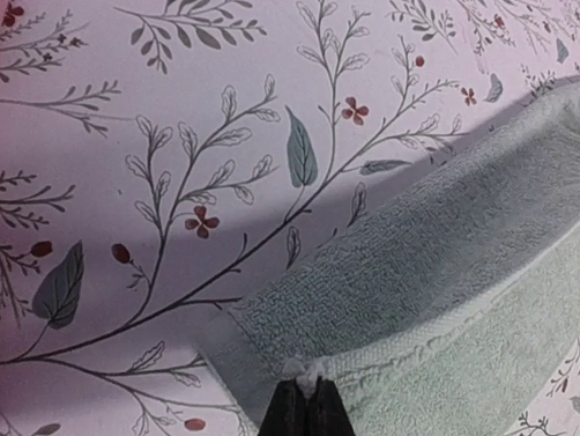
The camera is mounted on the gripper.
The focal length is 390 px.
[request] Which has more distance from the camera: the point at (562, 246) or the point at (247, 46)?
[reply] It would be the point at (562, 246).
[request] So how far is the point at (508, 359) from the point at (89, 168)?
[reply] The distance is about 229 millimeters.
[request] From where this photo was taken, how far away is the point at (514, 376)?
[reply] Approximately 193 millimeters.
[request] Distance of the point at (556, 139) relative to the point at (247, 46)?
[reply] 218 millimeters
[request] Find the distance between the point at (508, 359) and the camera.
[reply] Roughly 191 millimeters.
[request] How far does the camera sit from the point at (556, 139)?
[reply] Somewhere near 229 millimeters.
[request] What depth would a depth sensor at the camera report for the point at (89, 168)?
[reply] Depth: 135 millimeters.
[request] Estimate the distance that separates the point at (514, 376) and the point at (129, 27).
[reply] My estimate is 270 millimeters.
